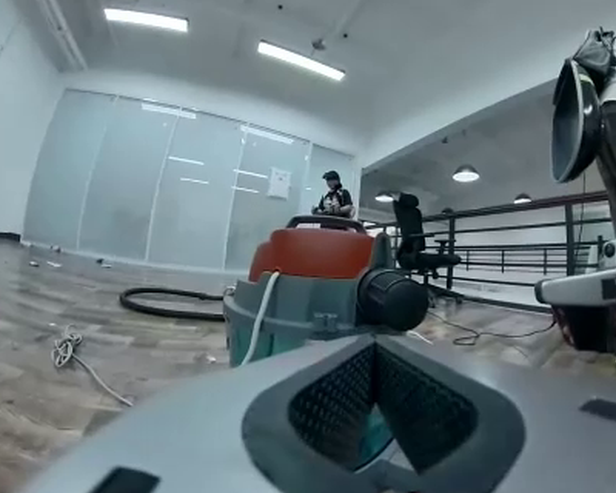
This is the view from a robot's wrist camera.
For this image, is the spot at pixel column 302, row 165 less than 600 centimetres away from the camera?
yes
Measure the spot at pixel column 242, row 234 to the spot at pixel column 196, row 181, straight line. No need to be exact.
108 centimetres
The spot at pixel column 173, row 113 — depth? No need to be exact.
330 centimetres
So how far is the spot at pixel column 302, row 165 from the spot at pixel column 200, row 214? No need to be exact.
184 centimetres
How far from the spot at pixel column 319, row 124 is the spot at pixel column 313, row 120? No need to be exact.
13 centimetres
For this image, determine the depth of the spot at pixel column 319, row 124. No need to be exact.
406 centimetres
